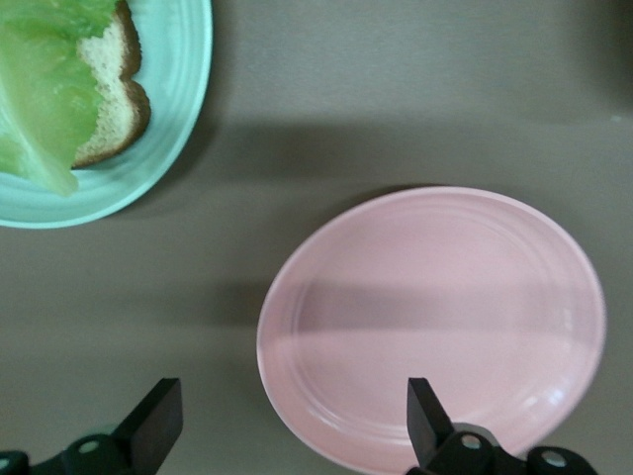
**Facing the same way as the lens, would the pink plate near (456, 287) be off to your right or left?**
Right.

**If the green plate near (174, 29) were slid straight up to the top edge of the photo, would it still be in the left half?**
Yes.

